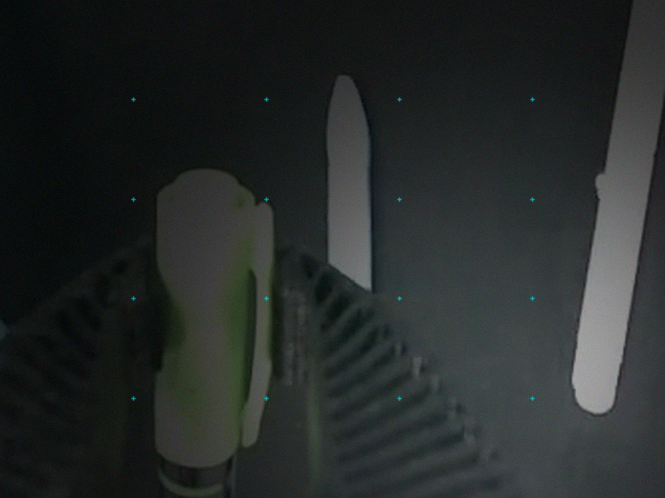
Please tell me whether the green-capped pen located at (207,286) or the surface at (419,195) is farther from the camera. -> surface at (419,195)
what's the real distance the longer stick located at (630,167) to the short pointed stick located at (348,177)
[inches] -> 3.4
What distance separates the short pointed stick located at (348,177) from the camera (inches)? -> 10.9
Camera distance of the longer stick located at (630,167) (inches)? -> 11.0
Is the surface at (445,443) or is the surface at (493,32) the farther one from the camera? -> surface at (493,32)
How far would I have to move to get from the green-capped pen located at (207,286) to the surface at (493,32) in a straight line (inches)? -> 7.3
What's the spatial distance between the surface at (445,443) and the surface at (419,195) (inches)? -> 7.4
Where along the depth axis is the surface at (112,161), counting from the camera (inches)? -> 10.9
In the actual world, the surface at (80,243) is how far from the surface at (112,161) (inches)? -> 1.1
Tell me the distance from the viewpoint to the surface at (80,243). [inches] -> 10.9
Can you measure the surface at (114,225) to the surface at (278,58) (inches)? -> 2.9
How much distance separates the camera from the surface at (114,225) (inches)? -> 10.9
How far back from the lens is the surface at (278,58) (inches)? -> 10.8
